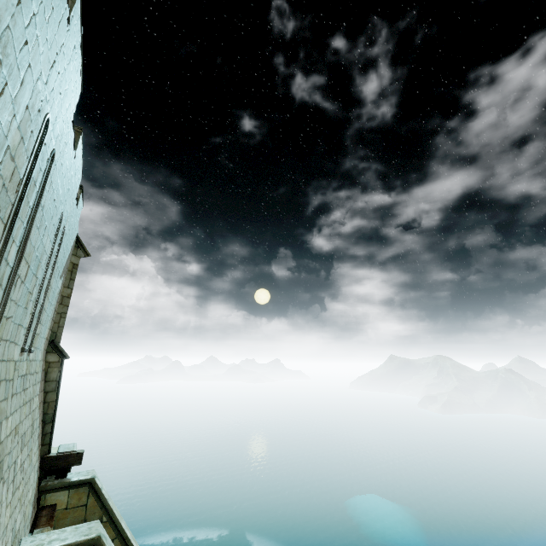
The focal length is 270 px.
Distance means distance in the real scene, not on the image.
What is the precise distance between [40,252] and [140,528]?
4317 inches

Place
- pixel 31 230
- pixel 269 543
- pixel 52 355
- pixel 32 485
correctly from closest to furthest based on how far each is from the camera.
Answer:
pixel 31 230 → pixel 32 485 → pixel 52 355 → pixel 269 543

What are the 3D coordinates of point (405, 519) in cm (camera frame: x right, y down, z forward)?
(3723, 6932, 7662)

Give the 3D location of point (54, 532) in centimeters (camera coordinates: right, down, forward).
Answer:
(-549, 652, 685)

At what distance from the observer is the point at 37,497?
9.61 meters

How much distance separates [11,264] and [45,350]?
7.68 meters

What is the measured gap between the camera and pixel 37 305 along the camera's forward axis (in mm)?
6820

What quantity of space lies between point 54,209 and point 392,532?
4009 inches

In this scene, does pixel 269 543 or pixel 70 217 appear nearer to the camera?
pixel 70 217

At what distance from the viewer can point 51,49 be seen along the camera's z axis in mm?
3992

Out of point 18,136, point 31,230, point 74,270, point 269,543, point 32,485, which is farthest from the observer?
point 269,543

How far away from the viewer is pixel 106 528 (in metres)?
10.1

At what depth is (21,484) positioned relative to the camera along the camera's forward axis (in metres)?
6.78

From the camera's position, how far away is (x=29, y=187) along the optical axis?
14.4ft

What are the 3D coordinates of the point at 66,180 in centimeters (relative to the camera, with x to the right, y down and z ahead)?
(-532, -238, 702)

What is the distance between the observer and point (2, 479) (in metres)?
5.06

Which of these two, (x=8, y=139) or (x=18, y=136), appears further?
(x=18, y=136)

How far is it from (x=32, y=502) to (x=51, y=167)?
34.0 ft

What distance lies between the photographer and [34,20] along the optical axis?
3236 millimetres

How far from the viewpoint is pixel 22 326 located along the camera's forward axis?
5.95 meters

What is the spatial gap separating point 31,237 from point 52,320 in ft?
21.4

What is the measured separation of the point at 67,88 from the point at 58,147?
113 centimetres

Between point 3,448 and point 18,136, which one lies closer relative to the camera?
point 18,136
